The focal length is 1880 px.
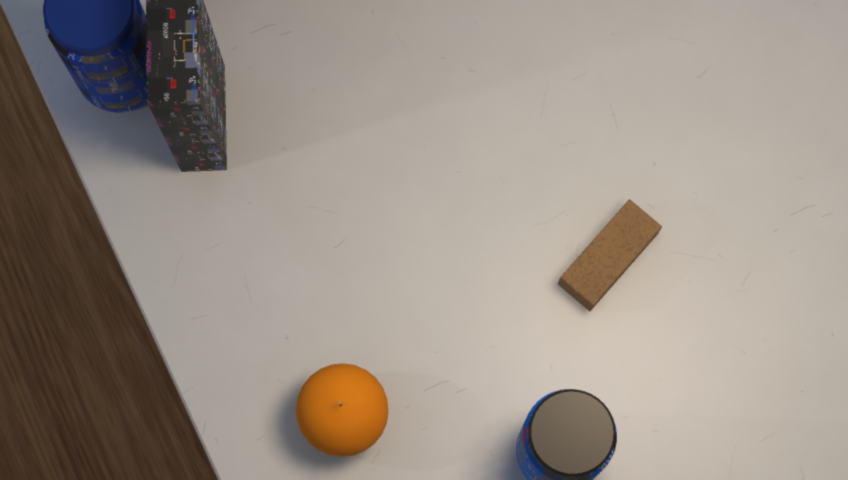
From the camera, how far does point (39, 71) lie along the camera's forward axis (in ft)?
4.873

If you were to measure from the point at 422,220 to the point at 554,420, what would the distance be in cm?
22.9

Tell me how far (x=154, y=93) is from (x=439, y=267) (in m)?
0.286

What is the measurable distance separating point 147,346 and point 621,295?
0.798 m

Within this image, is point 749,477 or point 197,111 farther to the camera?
point 749,477

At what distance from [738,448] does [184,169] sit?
475 mm

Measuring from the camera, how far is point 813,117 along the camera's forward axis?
1480mm

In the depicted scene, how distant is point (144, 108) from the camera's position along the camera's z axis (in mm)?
1479

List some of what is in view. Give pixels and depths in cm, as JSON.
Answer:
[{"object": "jar", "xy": [566, 437], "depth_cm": 130.2}]

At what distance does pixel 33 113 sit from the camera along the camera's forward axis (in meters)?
2.153

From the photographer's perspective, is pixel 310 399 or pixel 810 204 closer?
pixel 310 399

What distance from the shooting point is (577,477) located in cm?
130.7

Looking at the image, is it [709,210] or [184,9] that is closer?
[184,9]

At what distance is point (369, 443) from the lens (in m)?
1.383

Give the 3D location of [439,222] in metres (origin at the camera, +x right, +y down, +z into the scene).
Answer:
(0.012, -0.014, 1.460)

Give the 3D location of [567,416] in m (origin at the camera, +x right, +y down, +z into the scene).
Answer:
(0.099, 0.122, 1.305)

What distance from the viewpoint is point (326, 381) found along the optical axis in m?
1.375

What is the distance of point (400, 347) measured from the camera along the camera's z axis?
143.9 cm
